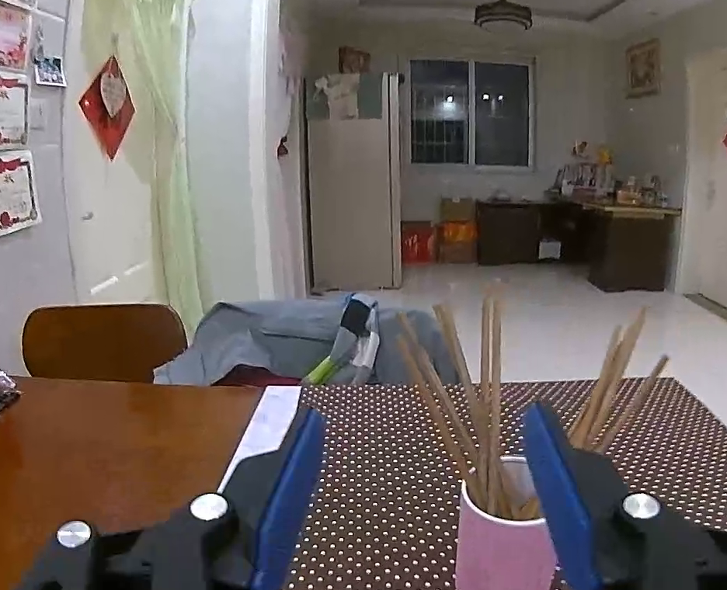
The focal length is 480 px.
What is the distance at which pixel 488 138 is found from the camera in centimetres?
458.4

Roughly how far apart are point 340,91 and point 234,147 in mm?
1633

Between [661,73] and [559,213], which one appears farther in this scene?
[559,213]

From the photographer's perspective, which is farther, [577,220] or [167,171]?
[577,220]

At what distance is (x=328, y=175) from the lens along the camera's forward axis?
365.7cm

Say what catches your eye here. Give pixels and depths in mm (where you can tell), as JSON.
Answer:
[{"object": "pink cylindrical cup", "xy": [505, 555], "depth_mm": 280}, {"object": "polished brown wooden table", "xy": [29, 512]}]

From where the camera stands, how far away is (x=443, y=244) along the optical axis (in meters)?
4.72

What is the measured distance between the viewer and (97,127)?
1.53 meters

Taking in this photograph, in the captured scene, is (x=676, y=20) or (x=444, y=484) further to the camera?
(x=676, y=20)

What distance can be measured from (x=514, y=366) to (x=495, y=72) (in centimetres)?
333.2

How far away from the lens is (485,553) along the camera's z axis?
0.948 ft

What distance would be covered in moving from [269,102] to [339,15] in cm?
244.1

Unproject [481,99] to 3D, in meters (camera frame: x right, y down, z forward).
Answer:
(1.166, -1.992, 4.475)

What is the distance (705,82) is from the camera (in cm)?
280.4

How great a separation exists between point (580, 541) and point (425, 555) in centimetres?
35.5

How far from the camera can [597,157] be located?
4419mm

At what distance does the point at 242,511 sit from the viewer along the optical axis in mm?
83

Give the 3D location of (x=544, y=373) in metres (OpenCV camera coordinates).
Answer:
(0.918, 0.406, 2.297)
